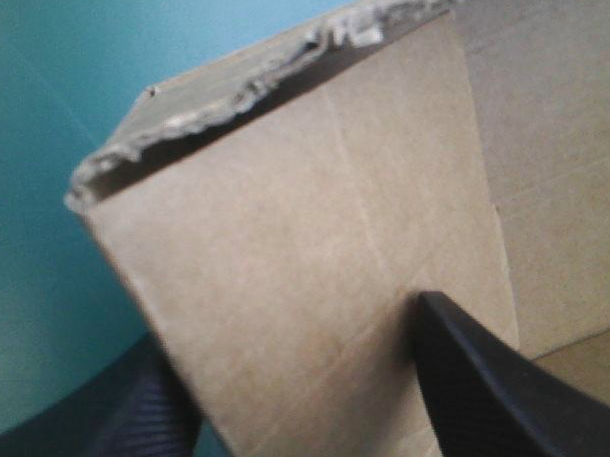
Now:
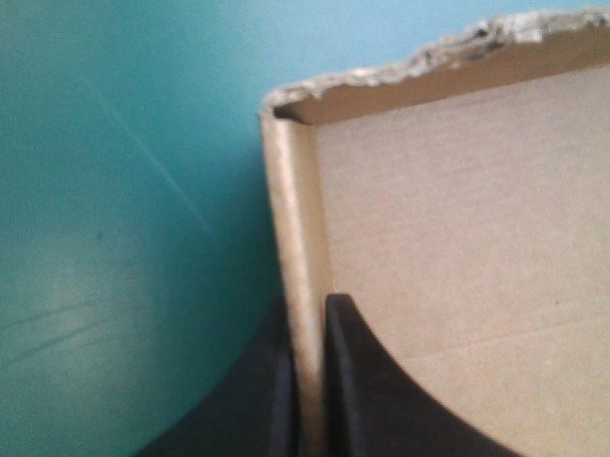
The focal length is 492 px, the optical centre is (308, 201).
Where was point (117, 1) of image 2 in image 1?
[61, 6]
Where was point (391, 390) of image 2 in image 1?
on the gripper
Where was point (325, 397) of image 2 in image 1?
on the gripper
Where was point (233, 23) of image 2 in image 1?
[152, 28]
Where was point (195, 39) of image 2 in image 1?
[122, 37]
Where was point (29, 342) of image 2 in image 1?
out of view
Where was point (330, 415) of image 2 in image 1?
on the gripper
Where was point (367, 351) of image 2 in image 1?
on the gripper
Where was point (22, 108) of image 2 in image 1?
out of view
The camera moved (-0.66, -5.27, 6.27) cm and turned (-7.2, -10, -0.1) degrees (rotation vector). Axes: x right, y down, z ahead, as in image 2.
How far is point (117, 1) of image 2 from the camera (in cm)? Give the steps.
Match in image 1: (61, 6)
Lens distortion: small
Without the rotation = (61, 6) rotated by (7.2, 10, 0.1) degrees = (150, -53)
Parallax in y = -53 - 1 = -54 px
Pixels from centre = -53 - 201 = -254 px
Depth = (focal length · move down - pixels from centre · move ahead) / parallax = (492 · (-5.27) - (-254) · 6.27) / (-54) = (-2592.84 - (-1592.58)) / (-54) = -1000.26 / (-54) = 18.5 cm
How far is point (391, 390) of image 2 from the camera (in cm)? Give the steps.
Match in image 1: it moves with the camera, so can't triangulate
Depth ≈ 7.6 cm
